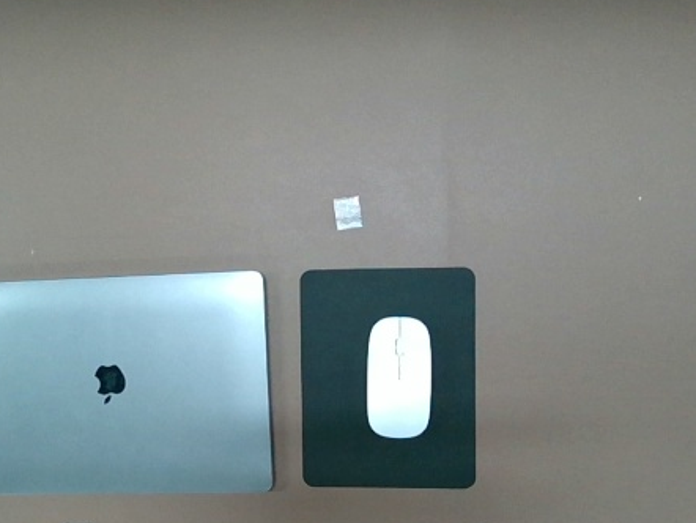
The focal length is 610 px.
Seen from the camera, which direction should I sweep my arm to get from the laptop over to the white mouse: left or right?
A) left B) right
B
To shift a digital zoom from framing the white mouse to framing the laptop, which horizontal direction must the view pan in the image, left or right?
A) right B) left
B
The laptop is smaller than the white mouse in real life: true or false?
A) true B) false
B
